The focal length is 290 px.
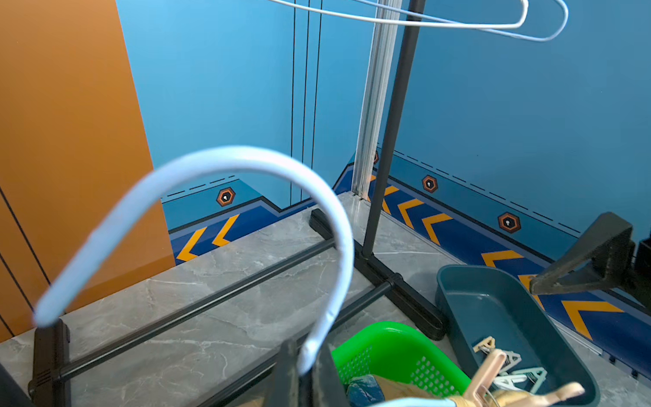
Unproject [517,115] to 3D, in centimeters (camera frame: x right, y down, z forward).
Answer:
(38.6, -16.8, 61.0)

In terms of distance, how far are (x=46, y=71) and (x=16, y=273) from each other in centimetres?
30.9

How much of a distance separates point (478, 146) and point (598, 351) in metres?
0.421

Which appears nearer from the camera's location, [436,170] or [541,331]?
[541,331]

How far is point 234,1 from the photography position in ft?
1.625

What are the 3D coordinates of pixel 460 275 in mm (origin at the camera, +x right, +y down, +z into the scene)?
(273, 137, 623)

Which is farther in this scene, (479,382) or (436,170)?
(436,170)

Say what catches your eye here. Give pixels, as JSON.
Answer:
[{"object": "light-blue hanger", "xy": [214, 168]}]

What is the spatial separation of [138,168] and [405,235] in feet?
2.073

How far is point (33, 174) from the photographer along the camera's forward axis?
404 millimetres

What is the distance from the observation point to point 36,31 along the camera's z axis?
343 mm

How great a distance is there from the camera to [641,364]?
0.578 meters

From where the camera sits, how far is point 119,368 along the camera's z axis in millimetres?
446

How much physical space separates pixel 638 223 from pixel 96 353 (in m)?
0.907

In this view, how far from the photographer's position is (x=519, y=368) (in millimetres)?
522

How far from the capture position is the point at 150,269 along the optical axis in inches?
23.75

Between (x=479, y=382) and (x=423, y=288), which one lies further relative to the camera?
(x=423, y=288)

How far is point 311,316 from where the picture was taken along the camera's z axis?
563mm
